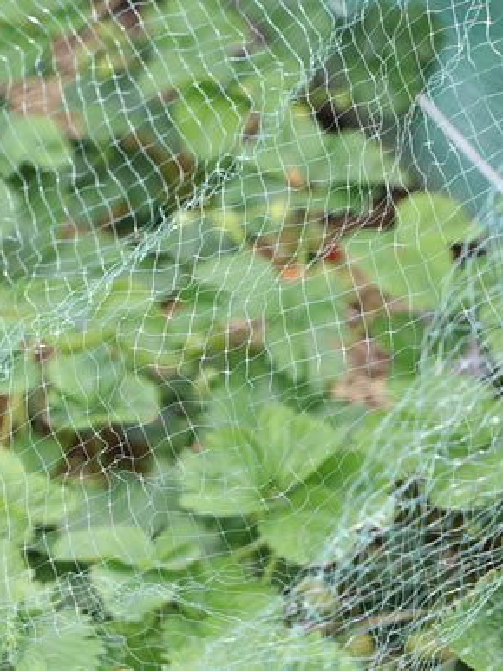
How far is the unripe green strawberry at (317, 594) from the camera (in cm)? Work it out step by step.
Endpoints: (293, 593), (335, 593)
True size ≈ 2.3 cm
Size in pixels = 335 − 293 = 42 px
Focal length ≈ 3160 px
Depth = focal length × true size ÷ size in pixels = 3160 × 2.3 ÷ 42 = 173.0 cm
